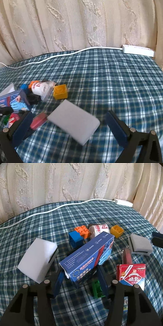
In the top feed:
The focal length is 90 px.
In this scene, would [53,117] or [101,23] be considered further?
[101,23]

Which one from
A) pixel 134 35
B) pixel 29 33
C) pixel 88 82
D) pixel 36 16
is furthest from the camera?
pixel 29 33

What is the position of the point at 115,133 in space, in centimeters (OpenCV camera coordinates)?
(3.9, 5.6, 7.9)

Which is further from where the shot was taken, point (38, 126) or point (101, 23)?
point (101, 23)

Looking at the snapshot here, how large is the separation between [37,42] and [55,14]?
0.591 feet

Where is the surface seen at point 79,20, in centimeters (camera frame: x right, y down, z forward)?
(0.4, -25.9, 30.6)

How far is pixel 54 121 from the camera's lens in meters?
0.139

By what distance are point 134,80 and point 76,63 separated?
8.55 inches

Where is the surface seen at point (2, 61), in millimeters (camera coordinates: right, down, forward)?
(-637, -185, 483)

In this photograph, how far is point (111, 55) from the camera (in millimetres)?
344

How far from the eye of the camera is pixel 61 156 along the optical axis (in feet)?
0.361

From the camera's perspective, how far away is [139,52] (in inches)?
12.78

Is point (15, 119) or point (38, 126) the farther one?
point (38, 126)

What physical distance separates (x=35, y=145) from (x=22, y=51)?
54.7cm

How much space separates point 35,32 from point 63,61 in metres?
0.218

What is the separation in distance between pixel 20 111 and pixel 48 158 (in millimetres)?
137

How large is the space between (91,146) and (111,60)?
285 mm

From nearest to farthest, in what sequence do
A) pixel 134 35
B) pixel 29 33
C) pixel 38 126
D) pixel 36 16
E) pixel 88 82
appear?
pixel 38 126 < pixel 88 82 < pixel 36 16 < pixel 134 35 < pixel 29 33

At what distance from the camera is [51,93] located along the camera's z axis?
0.230 meters

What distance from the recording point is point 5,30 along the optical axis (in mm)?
286

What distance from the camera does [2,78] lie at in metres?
0.382

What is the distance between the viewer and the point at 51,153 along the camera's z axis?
4.46 inches

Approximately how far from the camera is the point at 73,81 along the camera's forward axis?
257mm
